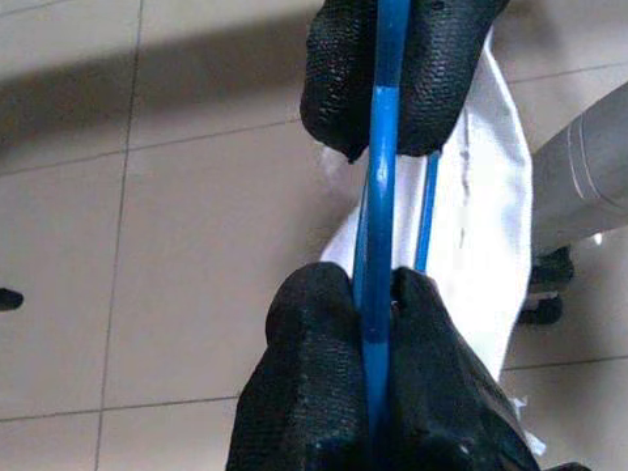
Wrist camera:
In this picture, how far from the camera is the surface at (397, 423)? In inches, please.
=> 2.4 inches.
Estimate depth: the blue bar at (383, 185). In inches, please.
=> 2.8 inches.
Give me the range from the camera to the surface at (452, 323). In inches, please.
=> 2.8 inches.
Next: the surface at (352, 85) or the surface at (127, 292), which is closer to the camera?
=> The surface at (352, 85).
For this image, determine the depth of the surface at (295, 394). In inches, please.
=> 2.4 inches.
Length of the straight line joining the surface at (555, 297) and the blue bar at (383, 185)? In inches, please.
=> 32.3 inches.
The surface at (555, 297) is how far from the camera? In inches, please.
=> 31.6 inches.
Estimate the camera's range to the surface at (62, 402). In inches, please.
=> 35.1 inches.
